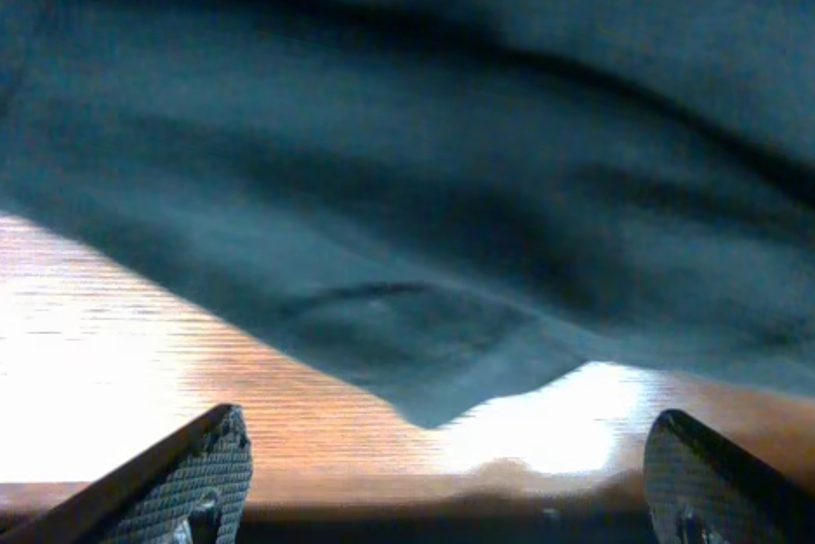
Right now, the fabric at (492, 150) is 1.9 inches from the gripper tips.
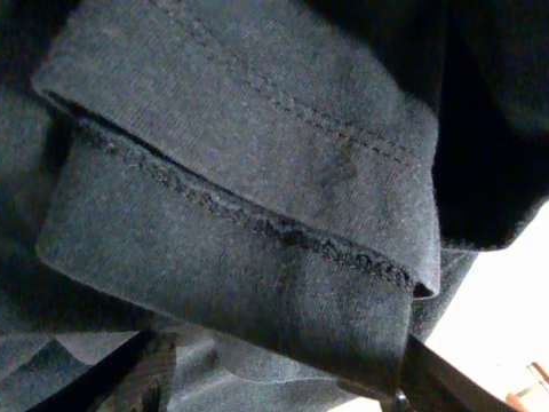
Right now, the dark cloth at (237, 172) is 1.9 inches from the gripper tips.
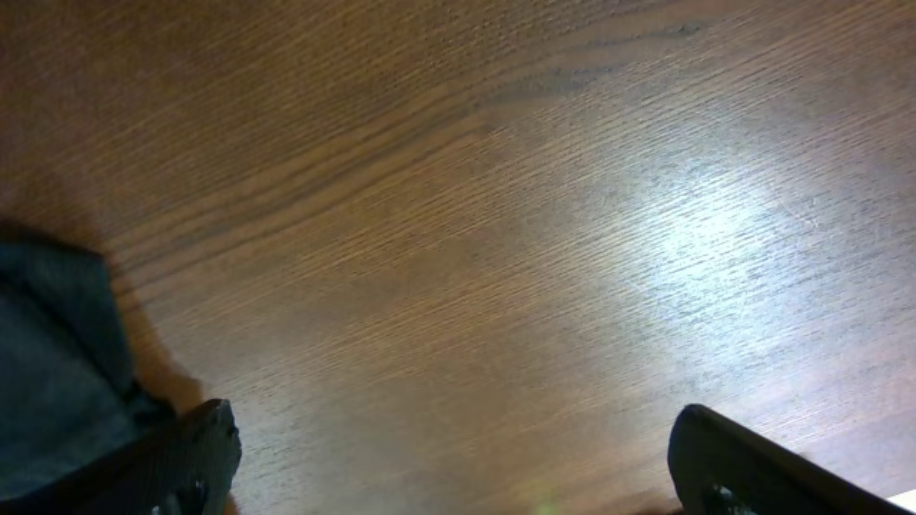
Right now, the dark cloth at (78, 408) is 10.9 inches from the gripper tips.
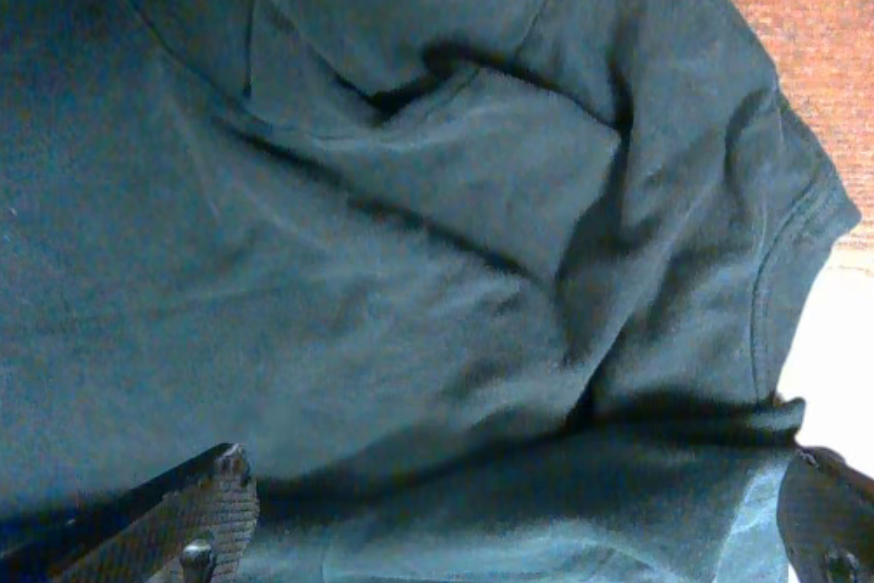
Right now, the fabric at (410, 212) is 5.5 inches from the gripper tips.
